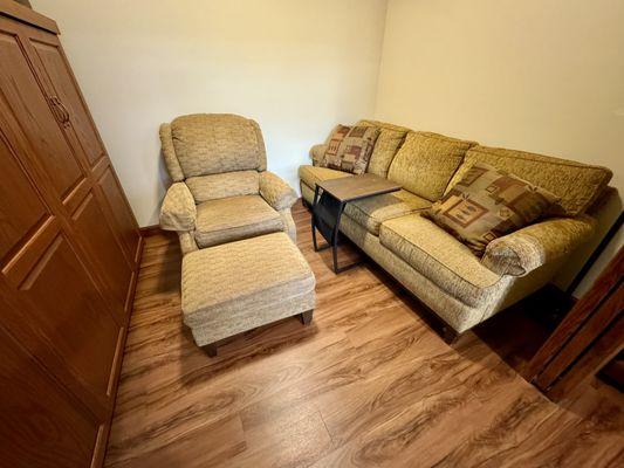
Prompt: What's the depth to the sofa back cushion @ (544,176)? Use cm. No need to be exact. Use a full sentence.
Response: From the lens, the sofa back cushion @ (544,176) is about 130 cm away.

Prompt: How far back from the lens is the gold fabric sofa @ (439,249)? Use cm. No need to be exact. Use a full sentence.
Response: In this image, the depth of the gold fabric sofa @ (439,249) is roughly 124 cm.

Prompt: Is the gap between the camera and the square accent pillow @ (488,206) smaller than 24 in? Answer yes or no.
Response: No.

